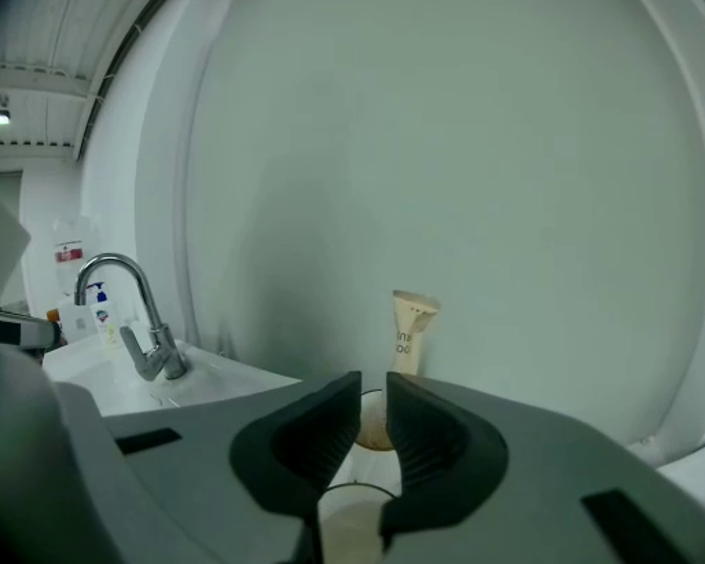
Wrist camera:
Input: Can you tell if the point at x=419, y=220 is closer to the camera than the point at x=344, y=315?
1: No
2: Yes
Output: 2
Input: Using depth, how far is the point at x=300, y=365 from the point at x=257, y=438?
1: 320cm
2: 86cm
3: 166cm
4: 45cm
Output: 4
Input: The point at x=263, y=356 is how far from the camera?
1: 51cm
2: 28cm
3: 168cm
4: 92cm
Output: 1
Input: whats closer to the camera the point at x=300, y=365 or the point at x=363, y=180
1: the point at x=300, y=365
2: the point at x=363, y=180
Output: 2
Input: How far into the scene is the point at x=278, y=394, counting from the camera?
1: 5cm
2: 3cm
3: 15cm
4: 9cm
Output: 4
Input: So how far away from us is the point at x=257, y=438 in this picture?
1: 4cm
2: 5cm
Output: 2
Input: Measure the point at x=419, y=220 to the point at x=263, y=356, straight line.
1: 49cm
2: 29cm
Output: 1
